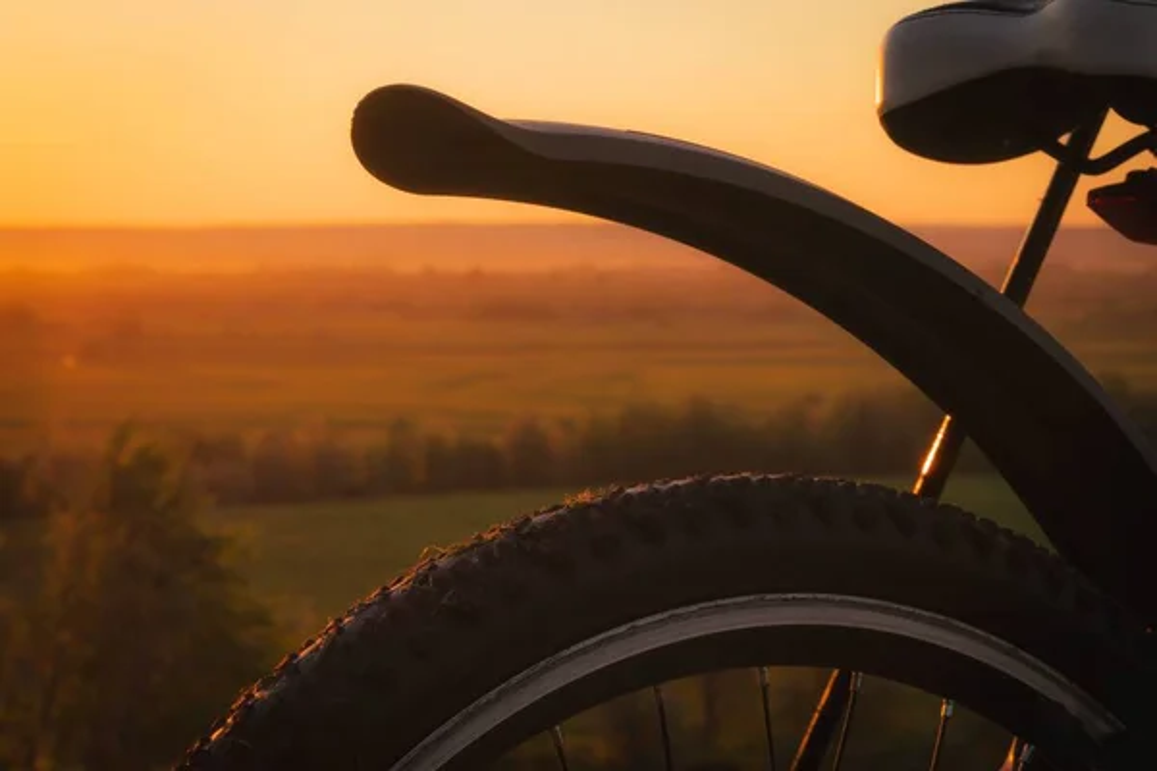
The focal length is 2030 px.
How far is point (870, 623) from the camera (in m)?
0.920
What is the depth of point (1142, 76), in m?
0.980
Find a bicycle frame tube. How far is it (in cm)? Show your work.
Location: (1017, 293)
Opposite edges: (924, 494), (1102, 112)
Size in the image = √((1102 − 924)² + (494 − 112)²) = 421 px
Real size ≈ 21.0 cm
Distance = focal length × real size ÷ size in the image = 2030 × 21.0 ÷ 421 = 101.3 cm
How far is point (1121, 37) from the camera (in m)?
0.976
